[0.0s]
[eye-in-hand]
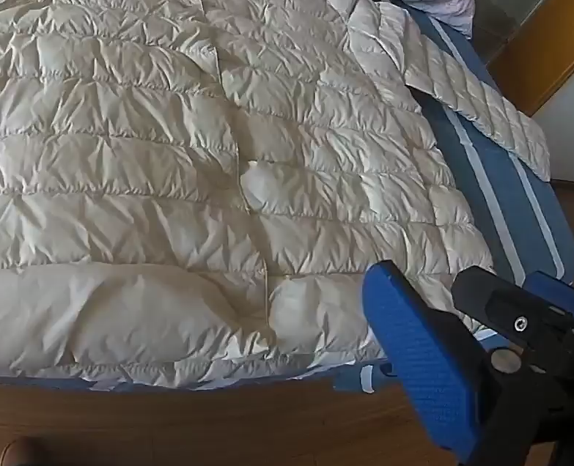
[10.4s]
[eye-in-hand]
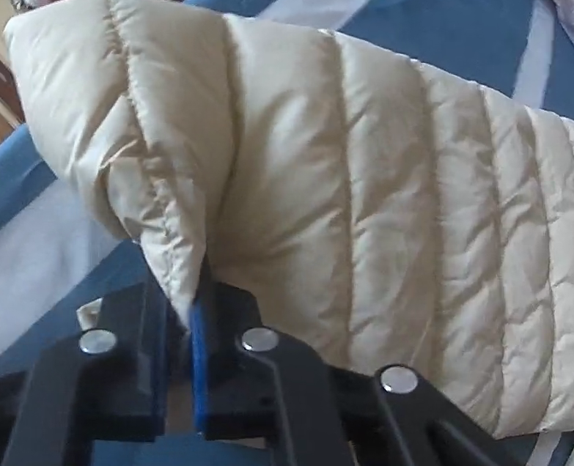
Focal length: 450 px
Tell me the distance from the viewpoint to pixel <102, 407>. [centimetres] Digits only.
6.9
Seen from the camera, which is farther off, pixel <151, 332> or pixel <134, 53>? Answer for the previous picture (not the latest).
pixel <134, 53>
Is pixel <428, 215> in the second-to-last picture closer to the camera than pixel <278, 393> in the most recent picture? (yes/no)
no
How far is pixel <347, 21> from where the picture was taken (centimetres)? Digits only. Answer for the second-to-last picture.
53.3
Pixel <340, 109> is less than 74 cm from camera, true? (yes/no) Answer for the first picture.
yes
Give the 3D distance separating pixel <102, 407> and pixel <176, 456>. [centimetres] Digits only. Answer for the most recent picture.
7.9
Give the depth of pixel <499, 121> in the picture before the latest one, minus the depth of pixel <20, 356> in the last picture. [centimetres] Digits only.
48.8
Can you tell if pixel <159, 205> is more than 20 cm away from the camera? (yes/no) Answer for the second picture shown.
no
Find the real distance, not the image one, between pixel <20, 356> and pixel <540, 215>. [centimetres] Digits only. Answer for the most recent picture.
23.9
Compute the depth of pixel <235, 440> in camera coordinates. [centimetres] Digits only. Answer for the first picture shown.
101.9
